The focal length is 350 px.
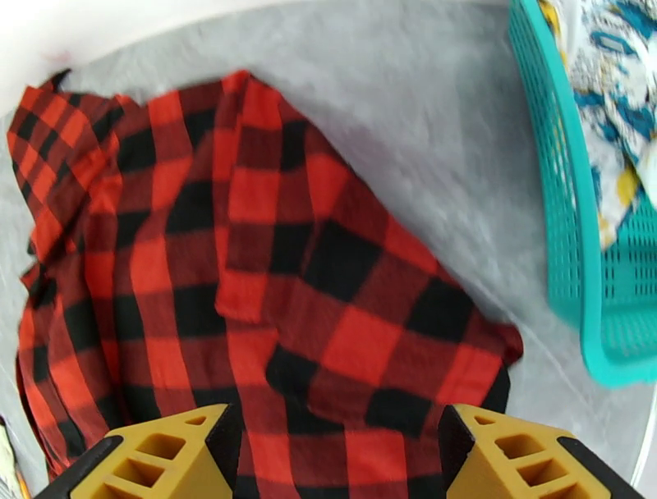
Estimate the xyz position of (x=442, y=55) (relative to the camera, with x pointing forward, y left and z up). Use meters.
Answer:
(0.265, -0.095, 0.177)

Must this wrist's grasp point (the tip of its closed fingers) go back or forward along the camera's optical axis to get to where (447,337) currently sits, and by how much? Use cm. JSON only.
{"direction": "forward", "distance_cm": 11.4}

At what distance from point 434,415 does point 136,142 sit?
32.1cm

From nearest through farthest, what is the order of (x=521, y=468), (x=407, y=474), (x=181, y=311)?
(x=521, y=468), (x=407, y=474), (x=181, y=311)

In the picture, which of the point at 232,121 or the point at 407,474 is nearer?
the point at 407,474

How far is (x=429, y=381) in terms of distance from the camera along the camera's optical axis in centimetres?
19.9

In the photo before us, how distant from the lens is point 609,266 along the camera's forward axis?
0.743 feet

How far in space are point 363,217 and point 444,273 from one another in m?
0.065

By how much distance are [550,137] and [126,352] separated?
37.8 centimetres

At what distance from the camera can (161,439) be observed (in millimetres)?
67

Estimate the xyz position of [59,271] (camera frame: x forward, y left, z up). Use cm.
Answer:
(24.0, 25.9, -1.9)

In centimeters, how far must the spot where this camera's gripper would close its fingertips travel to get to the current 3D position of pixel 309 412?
15.1

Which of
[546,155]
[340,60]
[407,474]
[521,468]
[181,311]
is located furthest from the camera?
[340,60]

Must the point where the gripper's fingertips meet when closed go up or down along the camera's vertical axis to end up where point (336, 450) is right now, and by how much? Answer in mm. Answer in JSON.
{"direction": "down", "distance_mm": 90}

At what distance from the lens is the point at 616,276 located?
0.737ft

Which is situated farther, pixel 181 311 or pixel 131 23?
pixel 131 23

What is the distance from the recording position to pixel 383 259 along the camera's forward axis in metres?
0.208

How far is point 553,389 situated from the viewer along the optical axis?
0.221 m

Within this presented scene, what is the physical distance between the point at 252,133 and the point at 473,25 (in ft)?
0.800

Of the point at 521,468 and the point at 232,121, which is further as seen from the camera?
the point at 232,121

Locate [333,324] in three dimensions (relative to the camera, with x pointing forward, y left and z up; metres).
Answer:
(0.201, 0.003, -0.043)

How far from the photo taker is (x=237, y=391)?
235mm

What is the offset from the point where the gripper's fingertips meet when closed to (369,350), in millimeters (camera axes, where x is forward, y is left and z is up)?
(112, -17, -11)

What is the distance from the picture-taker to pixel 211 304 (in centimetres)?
24.7

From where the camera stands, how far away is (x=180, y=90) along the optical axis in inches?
10.16

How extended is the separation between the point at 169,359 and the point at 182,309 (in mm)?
44

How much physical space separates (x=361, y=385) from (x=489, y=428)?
13.6cm
